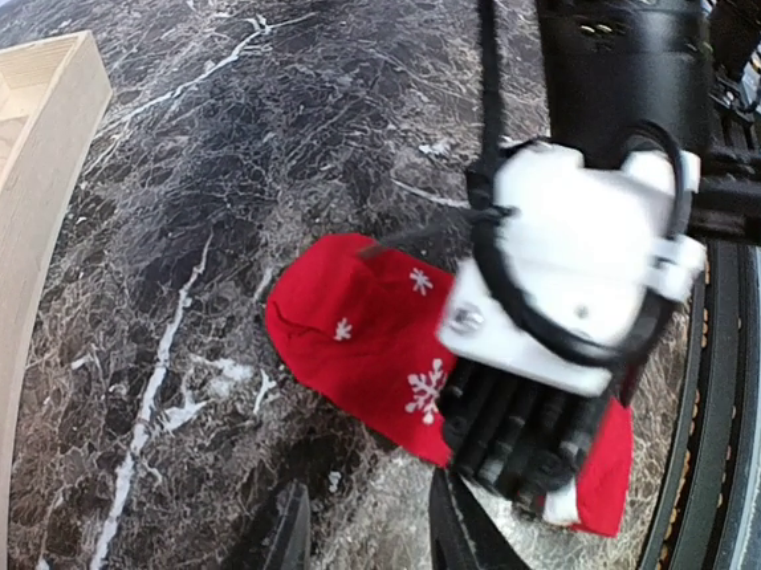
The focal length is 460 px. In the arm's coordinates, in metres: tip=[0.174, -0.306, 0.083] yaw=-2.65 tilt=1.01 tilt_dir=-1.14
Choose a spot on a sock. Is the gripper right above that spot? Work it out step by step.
Sock: pixel (351, 321)
Spot straight below the gripper: (350, 504)
Error right in the image ≈ 0.001 m
Error up in the image ≈ 0.073 m
Image right, in the arm's axes = (cos(yaw), sin(yaw)) = (cos(-2.65), sin(-2.65)) = (-0.882, -0.472)
Image up, in the arm's axes = (-sin(yaw), cos(yaw)) = (0.472, -0.882)
Move = error right × image right + error up × image up = 0.001 × (-0.882, -0.472) + 0.073 × (0.472, -0.882) = (0.034, -0.065) m
New position = tip + move = (0.174, -0.306) + (0.034, -0.065) = (0.208, -0.371) m
Distance to move = √(0.034² + (-0.065)²) = 0.073 m
Lined up (within 0.02 m)? 0.073 ≥ 0.02, so no
